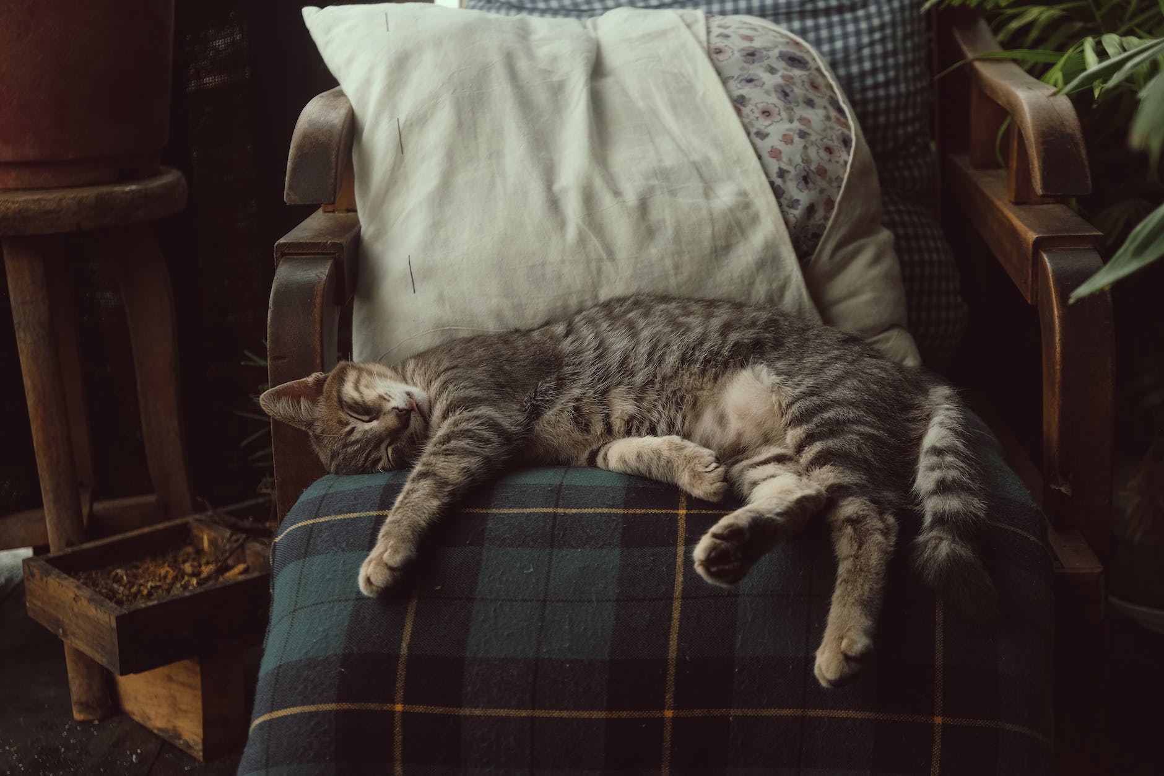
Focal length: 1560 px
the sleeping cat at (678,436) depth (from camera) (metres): 1.2
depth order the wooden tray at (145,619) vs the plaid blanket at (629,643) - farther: wooden tray
